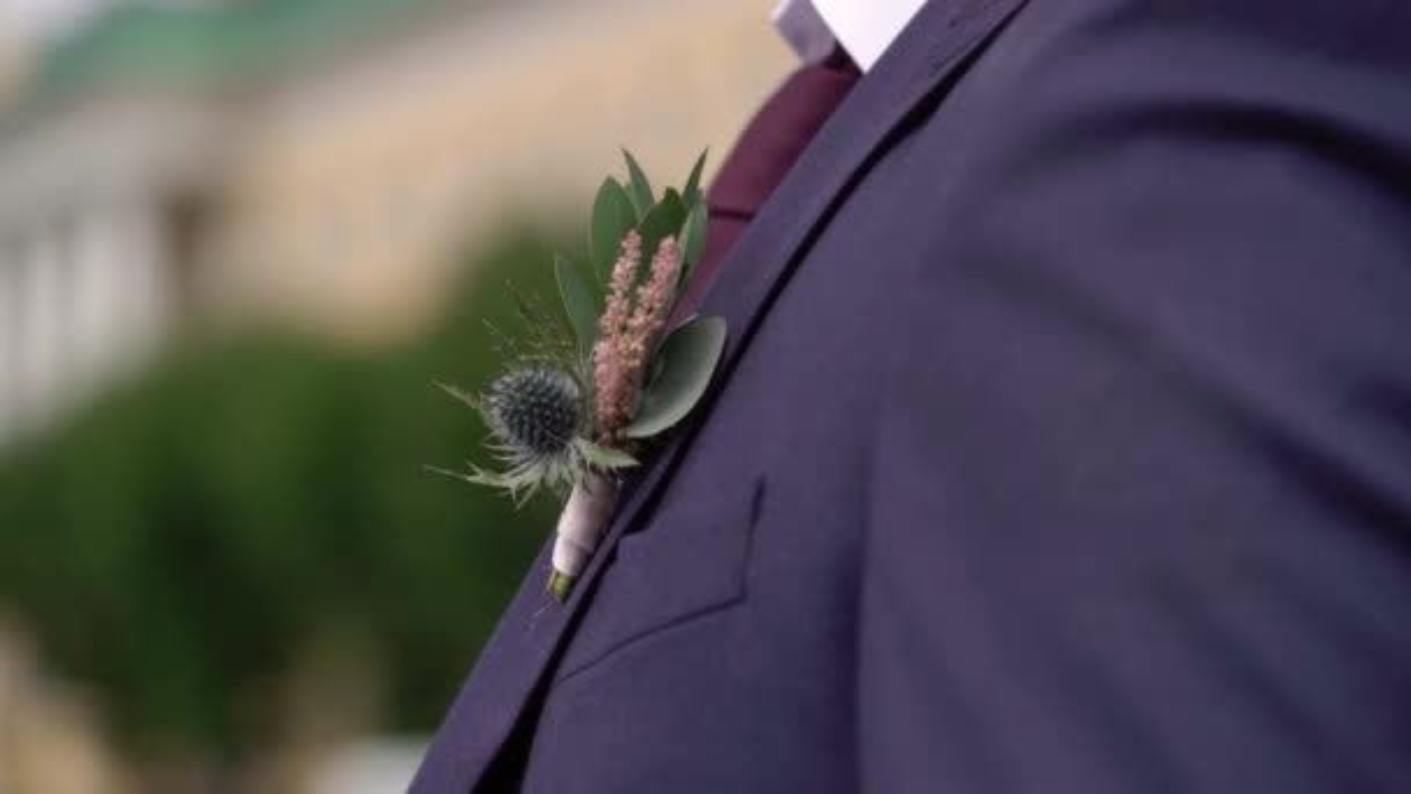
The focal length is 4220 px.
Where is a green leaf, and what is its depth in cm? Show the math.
Pixel: (678, 377)
Opposite edges: (641, 437), (715, 319)
Size in pixels = sqrt((715 - 641)**2 + (437 - 319)**2) = 139 px
True size ~ 3.9 cm
Distance from the camera = focal length * true size / size in pixels = 4220 * 3.9 / 139 = 118.4 cm
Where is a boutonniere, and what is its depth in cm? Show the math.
Pixel: (599, 363)
Opposite edges: (548, 586), (697, 159)
Size in pixels = sqrt((697 - 548)**2 + (586 - 159)**2) = 452 px
True size ~ 13.3 cm
Distance from the camera = focal length * true size / size in pixels = 4220 * 13.3 / 452 = 124.2 cm
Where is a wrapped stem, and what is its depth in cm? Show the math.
Pixel: (581, 530)
Opposite edges: (555, 597), (602, 477)
Size in pixels = sqrt((602 - 555)**2 + (597 - 477)**2) = 129 px
True size ~ 3.7 cm
Distance from the camera = focal length * true size / size in pixels = 4220 * 3.7 / 129 = 121.0 cm
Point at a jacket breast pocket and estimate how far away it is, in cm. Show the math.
Pixel: (669, 574)
Opposite edges: (558, 676), (762, 493)
Size in pixels = sqrt((762 - 558)**2 + (676 - 493)**2) = 274 px
True size ~ 7.4 cm
Distance from the camera = focal length * true size / size in pixels = 4220 * 7.4 / 274 = 114.0 cm
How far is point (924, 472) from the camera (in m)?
1.017
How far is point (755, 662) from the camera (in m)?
1.086
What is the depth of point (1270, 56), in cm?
103.6
